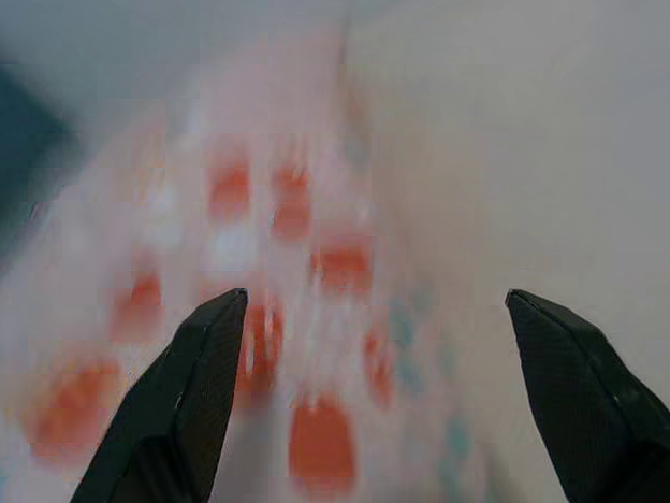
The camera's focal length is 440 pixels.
Query: If you measured straight from the surface at column 15, row 54 to the surface at column 127, row 401 with a ruler, what would you get? Tell me briefly.
Result: ~107.5 cm
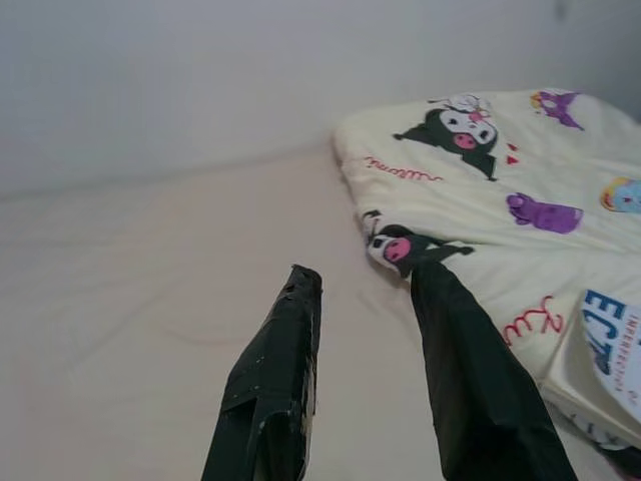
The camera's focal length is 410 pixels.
Query: If you measured straight from the surface at column 349, row 224 to the surface at column 614, row 183 with a ruler, what would you get? Tell me briefly.
Result: ~48.8 cm
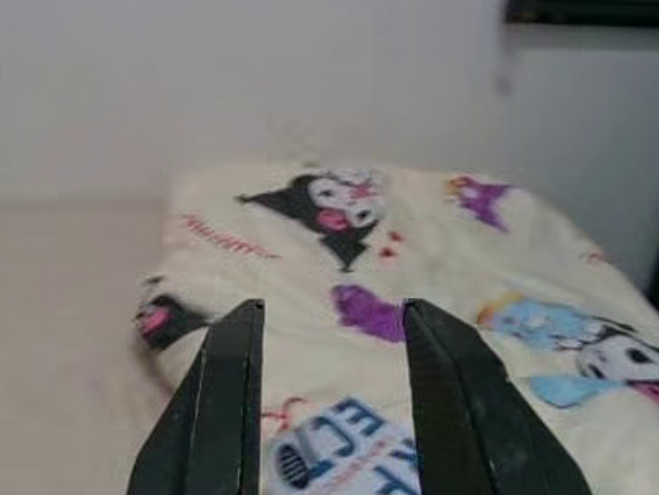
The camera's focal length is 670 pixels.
Query: If you measured straight from the surface at column 279, row 458 to the surface at column 364, row 230 with a ruler, what would you get? Tell me briefly.
Result: ~52.1 cm
